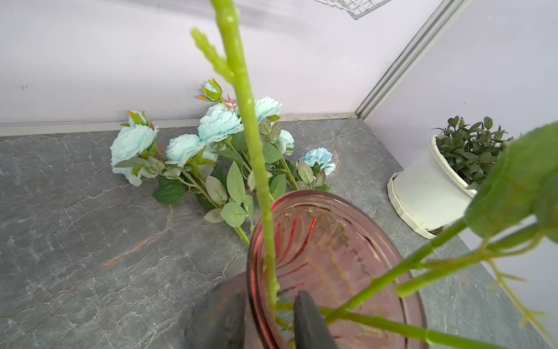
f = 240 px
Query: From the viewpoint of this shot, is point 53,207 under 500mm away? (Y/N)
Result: Y
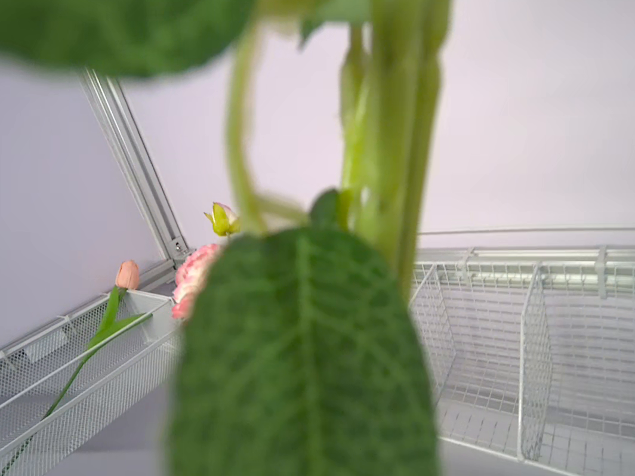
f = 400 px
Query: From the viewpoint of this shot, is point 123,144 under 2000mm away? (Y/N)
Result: Y
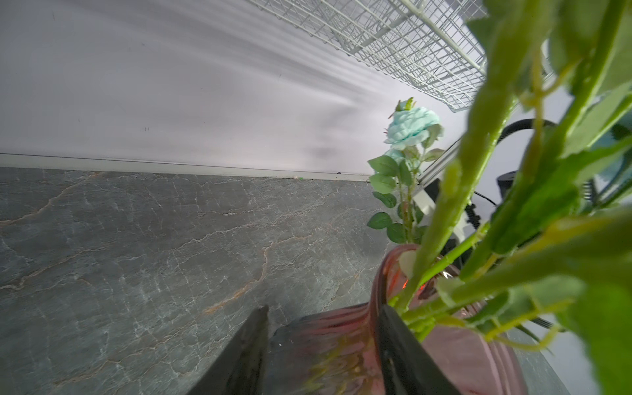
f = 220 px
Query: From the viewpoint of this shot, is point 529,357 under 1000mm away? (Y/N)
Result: Y
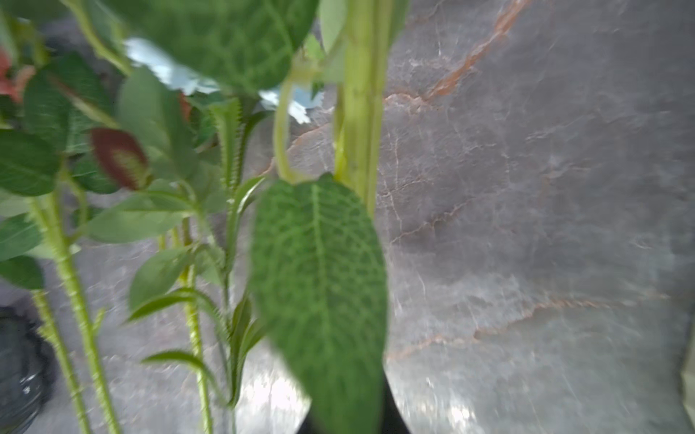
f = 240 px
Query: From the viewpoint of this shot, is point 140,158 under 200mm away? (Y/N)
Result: Y
